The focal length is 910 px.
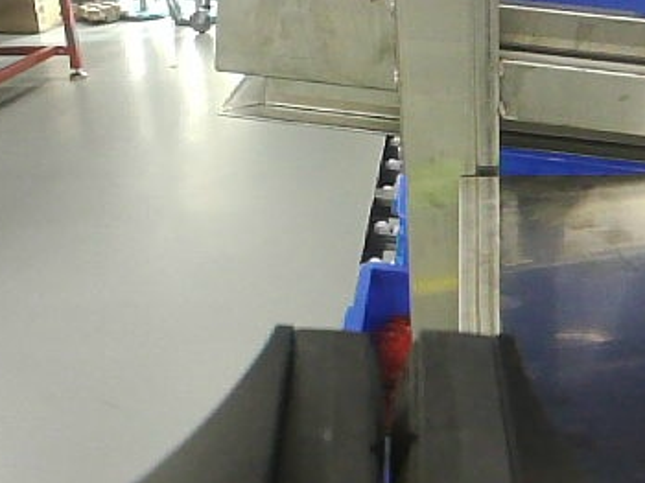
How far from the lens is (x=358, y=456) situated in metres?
0.094

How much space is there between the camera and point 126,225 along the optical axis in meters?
2.264

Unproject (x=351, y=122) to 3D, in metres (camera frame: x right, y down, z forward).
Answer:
(0.020, -0.082, 0.625)

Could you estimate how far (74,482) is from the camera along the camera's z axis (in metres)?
1.456

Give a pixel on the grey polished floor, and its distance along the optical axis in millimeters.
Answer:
(19, 292), 2008 millimeters

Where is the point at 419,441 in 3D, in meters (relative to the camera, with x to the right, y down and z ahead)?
(0.010, 0.020, 0.093)

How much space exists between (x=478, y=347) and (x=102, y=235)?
218.1cm

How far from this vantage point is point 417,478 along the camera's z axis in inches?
3.43

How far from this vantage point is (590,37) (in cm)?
58.8

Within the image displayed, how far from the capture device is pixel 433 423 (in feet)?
0.312

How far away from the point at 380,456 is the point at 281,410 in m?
0.012

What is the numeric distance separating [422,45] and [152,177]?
204.9cm

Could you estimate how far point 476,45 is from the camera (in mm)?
548

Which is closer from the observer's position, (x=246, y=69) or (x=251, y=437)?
(x=251, y=437)

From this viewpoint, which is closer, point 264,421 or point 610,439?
point 264,421

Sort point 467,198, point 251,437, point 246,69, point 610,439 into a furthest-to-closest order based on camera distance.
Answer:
point 246,69 → point 467,198 → point 610,439 → point 251,437

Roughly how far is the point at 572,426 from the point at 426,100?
0.269 meters

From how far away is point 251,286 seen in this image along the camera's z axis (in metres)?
1.936

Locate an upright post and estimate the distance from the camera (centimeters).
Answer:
[441, 15], 54.2 centimeters
